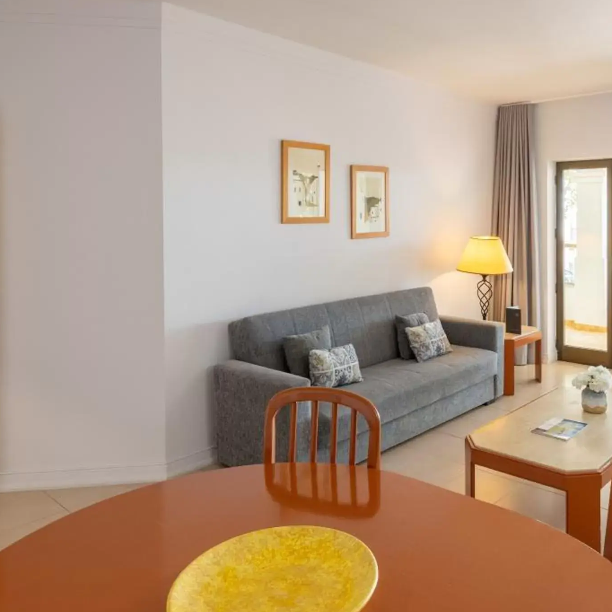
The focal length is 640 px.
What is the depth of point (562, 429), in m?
3.219
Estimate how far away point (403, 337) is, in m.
4.934
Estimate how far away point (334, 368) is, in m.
3.998
